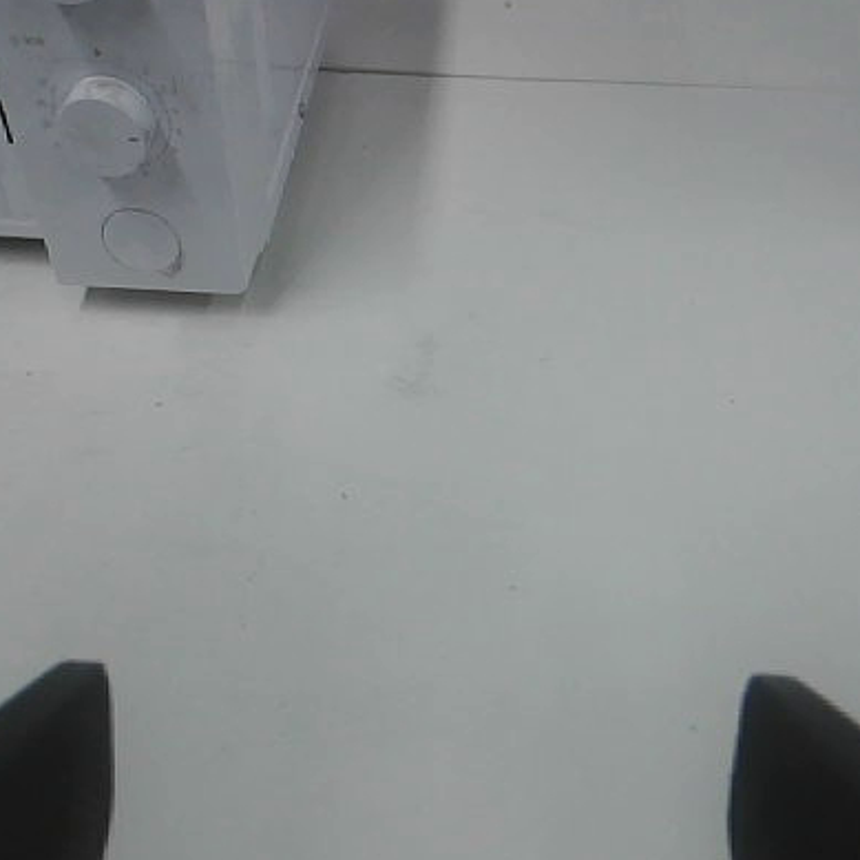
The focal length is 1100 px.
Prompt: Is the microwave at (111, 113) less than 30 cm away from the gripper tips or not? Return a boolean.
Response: False

